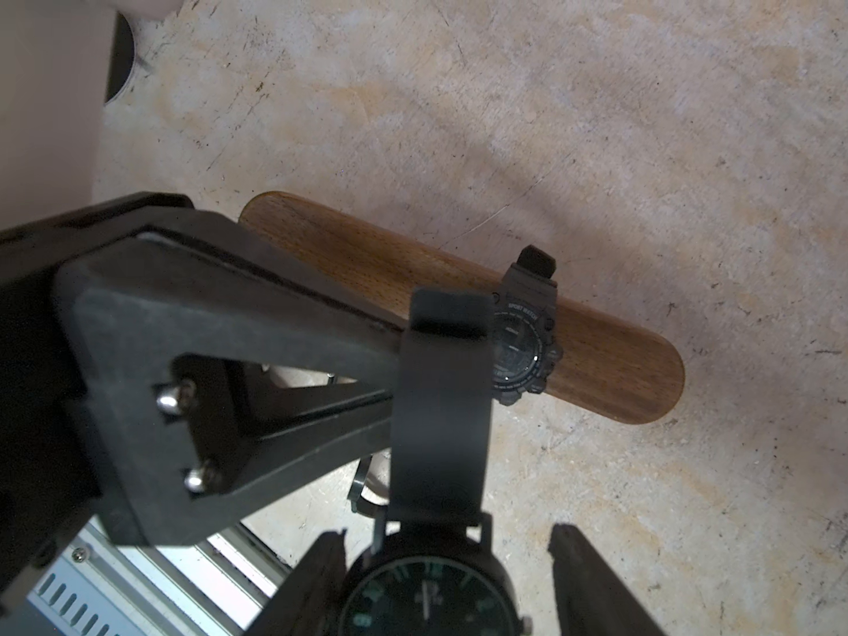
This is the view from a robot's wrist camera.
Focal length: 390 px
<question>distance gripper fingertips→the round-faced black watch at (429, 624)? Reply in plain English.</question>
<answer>Right now, the round-faced black watch at (429, 624) is 18 millimetres from the gripper tips.</answer>
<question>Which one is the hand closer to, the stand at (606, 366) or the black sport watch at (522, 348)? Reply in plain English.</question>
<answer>The fingertips lie closer to one of the stand and the black sport watch at (522, 348): the black sport watch.</answer>
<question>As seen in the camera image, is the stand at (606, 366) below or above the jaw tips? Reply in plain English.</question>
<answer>In the camera image, the stand at (606, 366) is above the jaw tips.</answer>
